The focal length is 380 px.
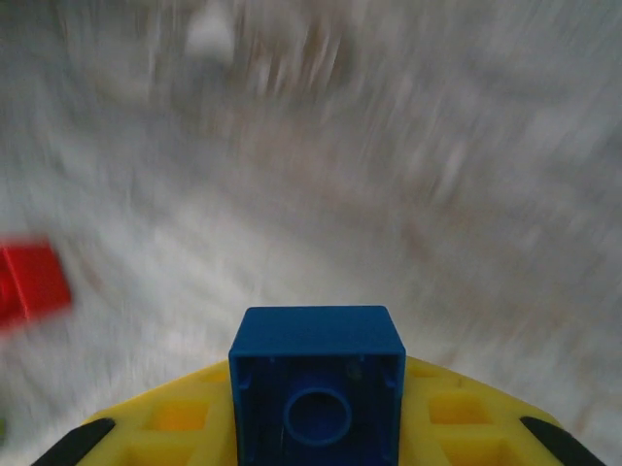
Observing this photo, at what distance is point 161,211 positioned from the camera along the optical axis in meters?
0.153

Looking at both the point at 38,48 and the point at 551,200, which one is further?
the point at 38,48

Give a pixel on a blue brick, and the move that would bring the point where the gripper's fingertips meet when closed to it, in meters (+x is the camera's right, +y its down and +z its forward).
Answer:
(318, 383), offset (0.000, -0.008, -0.024)

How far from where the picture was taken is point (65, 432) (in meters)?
0.163

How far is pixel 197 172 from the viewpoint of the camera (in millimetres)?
150

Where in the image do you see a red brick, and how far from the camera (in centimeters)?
(29, 281), 14.4 centimeters

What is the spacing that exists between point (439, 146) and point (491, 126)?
18 millimetres

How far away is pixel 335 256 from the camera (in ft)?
0.460

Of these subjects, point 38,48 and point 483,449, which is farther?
point 38,48

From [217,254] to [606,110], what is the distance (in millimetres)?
144

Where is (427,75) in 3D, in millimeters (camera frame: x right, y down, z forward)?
(40, -56, 133)

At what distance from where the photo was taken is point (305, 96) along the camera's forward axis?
14.1cm

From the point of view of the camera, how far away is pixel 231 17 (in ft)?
0.480

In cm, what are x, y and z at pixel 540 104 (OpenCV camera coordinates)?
(7.7, -4.3, 12.6)

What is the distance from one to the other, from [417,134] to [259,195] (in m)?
0.062

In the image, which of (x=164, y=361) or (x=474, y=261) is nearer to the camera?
(x=474, y=261)

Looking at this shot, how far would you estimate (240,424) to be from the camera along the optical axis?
0.216ft

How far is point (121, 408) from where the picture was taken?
0.220 feet

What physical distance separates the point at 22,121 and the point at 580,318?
0.767 feet
